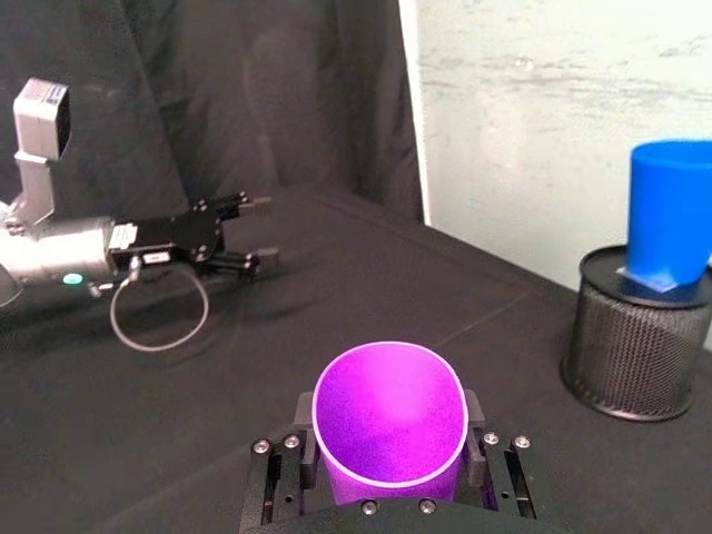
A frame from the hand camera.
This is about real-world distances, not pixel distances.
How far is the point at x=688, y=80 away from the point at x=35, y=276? approximately 29.0 inches
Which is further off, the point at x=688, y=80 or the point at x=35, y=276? the point at x=688, y=80
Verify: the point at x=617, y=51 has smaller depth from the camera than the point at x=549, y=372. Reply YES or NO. NO
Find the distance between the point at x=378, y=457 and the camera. approximately 6.8 inches
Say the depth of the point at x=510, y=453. approximately 5.4 inches
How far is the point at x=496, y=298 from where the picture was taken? approximately 18.0 inches
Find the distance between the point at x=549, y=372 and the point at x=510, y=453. approximately 9.8 inches
